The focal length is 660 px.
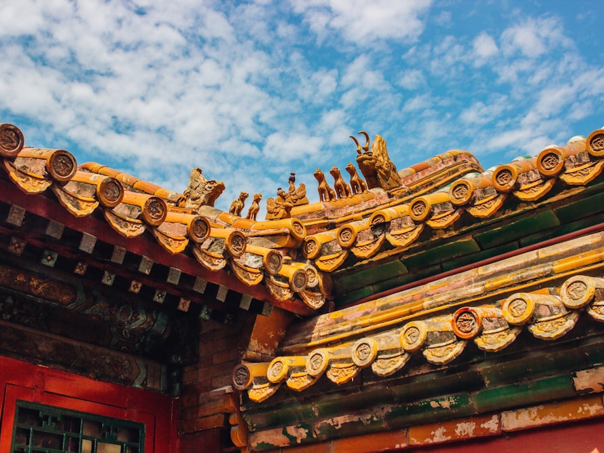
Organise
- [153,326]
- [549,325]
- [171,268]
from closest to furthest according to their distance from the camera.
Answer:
1. [549,325]
2. [171,268]
3. [153,326]

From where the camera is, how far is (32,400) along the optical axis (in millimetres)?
6153

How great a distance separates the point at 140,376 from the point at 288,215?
2.97 m

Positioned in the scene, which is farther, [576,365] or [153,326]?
[153,326]

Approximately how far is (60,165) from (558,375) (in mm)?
4121

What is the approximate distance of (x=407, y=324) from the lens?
18.0 feet

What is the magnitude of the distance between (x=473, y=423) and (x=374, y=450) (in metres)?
1.02

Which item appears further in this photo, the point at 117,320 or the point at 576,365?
the point at 117,320

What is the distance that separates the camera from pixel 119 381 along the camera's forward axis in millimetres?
7077

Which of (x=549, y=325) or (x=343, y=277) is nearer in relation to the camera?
(x=549, y=325)

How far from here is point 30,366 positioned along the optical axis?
20.5 feet

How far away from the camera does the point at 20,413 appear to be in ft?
19.9

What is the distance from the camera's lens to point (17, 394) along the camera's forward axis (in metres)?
6.05

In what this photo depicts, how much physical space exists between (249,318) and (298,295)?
0.57 metres

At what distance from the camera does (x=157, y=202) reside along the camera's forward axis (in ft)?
18.4

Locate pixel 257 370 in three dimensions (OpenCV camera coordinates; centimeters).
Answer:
(-43, 142, 648)

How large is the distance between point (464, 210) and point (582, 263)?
58.3 inches

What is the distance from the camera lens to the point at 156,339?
7.47m

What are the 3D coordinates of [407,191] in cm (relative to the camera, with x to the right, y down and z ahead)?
(162, -54, 1010)

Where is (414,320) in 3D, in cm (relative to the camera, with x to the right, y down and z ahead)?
(103, 86, 600)

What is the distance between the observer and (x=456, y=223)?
671 cm

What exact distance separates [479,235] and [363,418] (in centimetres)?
215

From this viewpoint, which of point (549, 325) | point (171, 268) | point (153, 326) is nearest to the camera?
point (549, 325)
